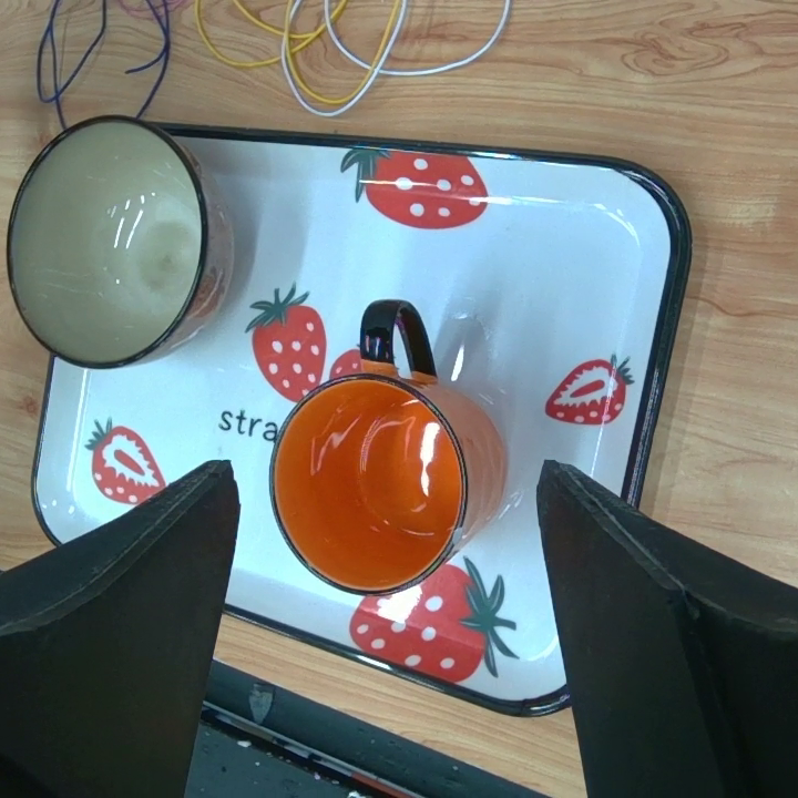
### Cutting the print down the middle and keeping only the left piece, would you still have most of the strawberry tray at (536, 249)?
no

### Suppose the strawberry tray at (536, 249) gets bumped rightward in the photo. Does that move it toward the centre?
no

